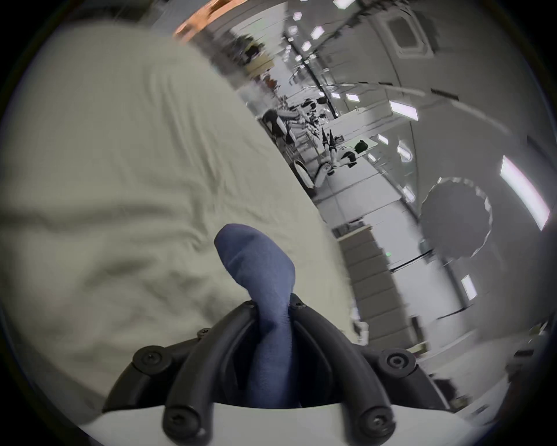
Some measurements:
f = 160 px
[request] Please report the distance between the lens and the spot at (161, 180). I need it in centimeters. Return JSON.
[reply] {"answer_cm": 19.1}
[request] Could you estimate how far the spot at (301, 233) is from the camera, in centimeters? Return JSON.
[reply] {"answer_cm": 65.1}
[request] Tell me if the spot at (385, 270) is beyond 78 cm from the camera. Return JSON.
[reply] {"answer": true}
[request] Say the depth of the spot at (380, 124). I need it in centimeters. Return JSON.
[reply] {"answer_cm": 482.3}
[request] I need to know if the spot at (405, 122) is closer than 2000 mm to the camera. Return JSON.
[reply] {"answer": false}
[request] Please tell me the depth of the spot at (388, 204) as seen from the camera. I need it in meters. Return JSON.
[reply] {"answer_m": 2.654}
